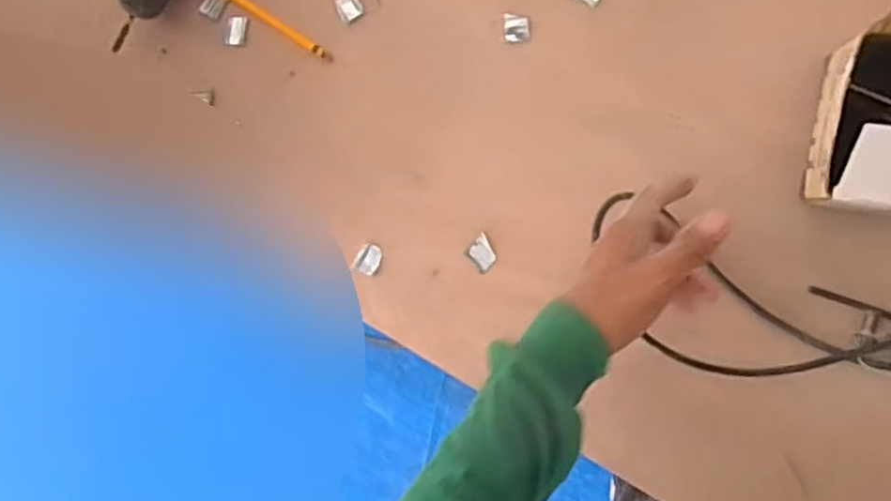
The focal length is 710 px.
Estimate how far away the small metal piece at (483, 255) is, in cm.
62.5
